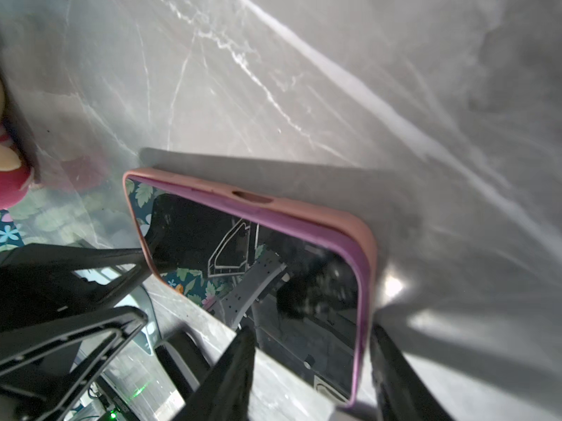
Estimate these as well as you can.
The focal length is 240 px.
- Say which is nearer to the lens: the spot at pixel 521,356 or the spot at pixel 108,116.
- The spot at pixel 521,356.
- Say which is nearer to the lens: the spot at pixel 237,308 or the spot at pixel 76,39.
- The spot at pixel 237,308.
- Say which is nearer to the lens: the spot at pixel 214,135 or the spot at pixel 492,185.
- The spot at pixel 492,185.
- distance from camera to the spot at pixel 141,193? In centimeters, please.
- 14.0 centimetres.
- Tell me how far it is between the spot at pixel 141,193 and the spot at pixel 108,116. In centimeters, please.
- 6.1 centimetres.
